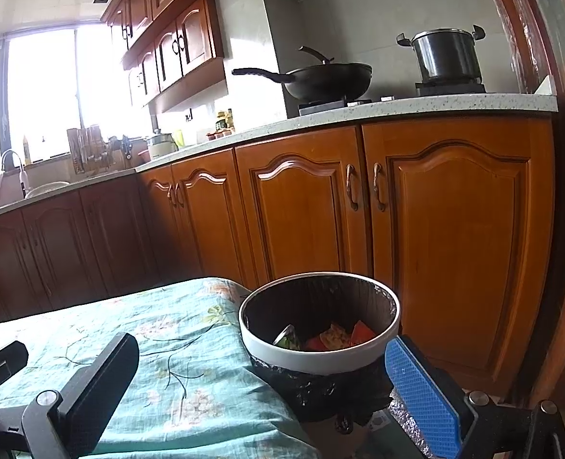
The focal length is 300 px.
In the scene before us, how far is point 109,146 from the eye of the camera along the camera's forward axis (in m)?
1.663

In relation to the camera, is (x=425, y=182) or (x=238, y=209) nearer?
(x=425, y=182)

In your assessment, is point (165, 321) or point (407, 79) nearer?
point (165, 321)

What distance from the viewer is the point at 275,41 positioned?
114.3 centimetres

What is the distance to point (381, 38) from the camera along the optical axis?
44.51 inches

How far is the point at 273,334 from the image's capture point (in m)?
0.389

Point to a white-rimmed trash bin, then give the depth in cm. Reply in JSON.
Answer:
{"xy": [318, 354], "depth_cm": 25.5}

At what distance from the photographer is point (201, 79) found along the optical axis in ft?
5.137

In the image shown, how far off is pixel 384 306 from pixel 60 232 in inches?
60.32

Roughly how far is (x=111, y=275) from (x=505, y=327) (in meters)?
1.729

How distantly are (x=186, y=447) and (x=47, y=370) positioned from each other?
0.289 meters

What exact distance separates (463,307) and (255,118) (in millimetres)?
1136

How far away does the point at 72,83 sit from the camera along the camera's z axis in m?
1.694

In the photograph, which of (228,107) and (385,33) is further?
(228,107)

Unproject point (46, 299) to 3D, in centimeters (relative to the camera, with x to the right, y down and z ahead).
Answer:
(-121.7, 34.7, 115.2)

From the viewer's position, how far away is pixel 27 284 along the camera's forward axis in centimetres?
107.1

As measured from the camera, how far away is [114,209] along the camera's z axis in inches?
56.52

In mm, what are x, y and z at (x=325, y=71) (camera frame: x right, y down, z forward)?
(155, -547, 916)
